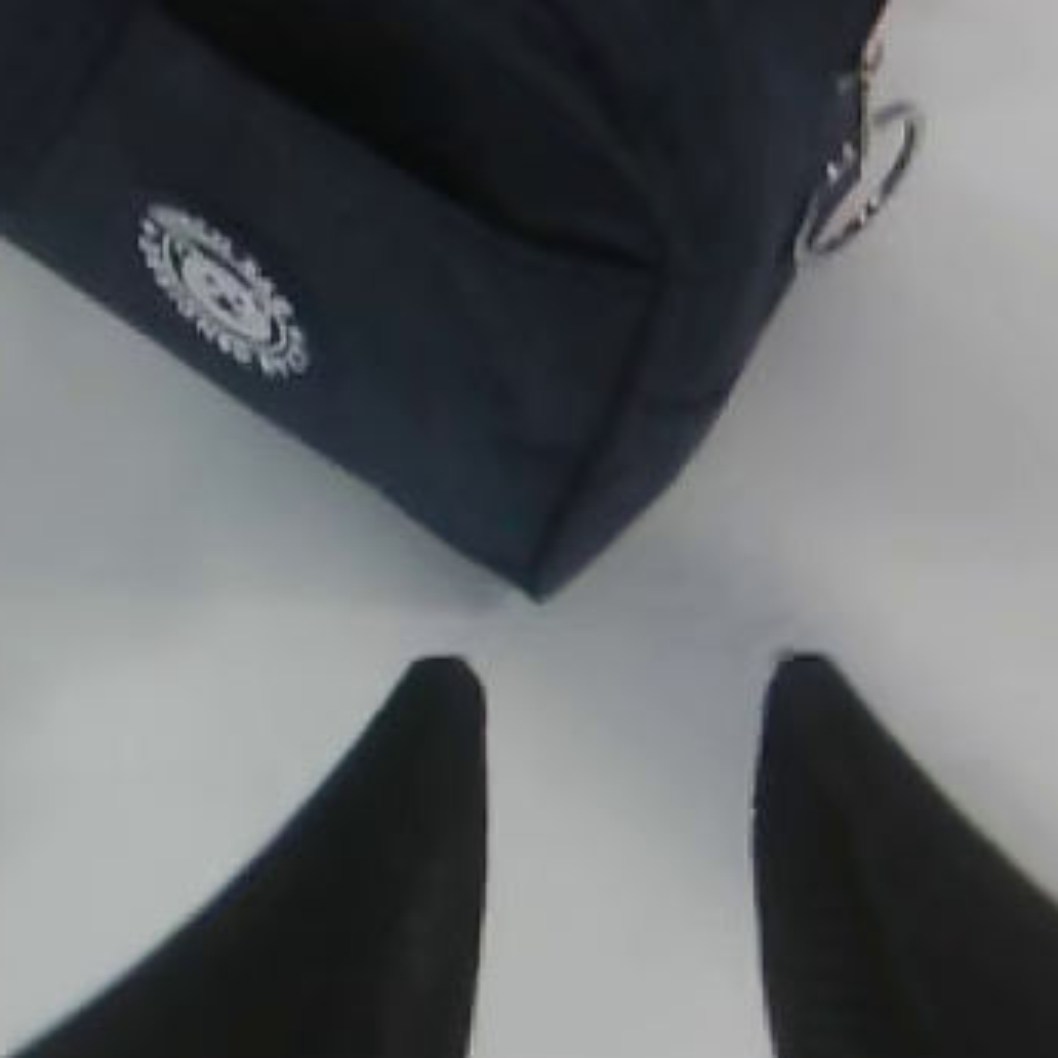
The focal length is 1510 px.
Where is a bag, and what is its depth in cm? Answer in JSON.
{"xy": [395, 29], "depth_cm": 16.5}
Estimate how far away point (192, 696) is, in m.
0.271
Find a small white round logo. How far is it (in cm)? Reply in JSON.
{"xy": [222, 293], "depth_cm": 24.9}
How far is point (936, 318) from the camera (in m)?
0.310
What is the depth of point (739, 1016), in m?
0.261
